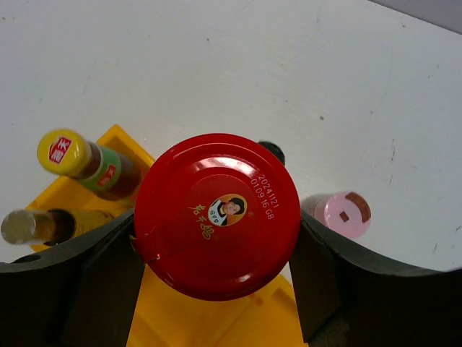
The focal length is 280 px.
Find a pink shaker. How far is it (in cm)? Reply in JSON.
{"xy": [345, 214], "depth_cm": 27.3}
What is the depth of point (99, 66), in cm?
41.9
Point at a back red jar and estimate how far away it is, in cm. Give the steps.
Pixel: (216, 202)
Edge pixels: (143, 179), (291, 253)
Apparent span = √((291 - 143)² + (253 - 179)²) = 165 px
Actual span ≈ 6.4 cm
Depth = focal length · actual span / apparent span = 280 · 6.4 / 165 = 10.9 cm
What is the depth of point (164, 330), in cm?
34.6
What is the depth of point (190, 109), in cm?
40.6
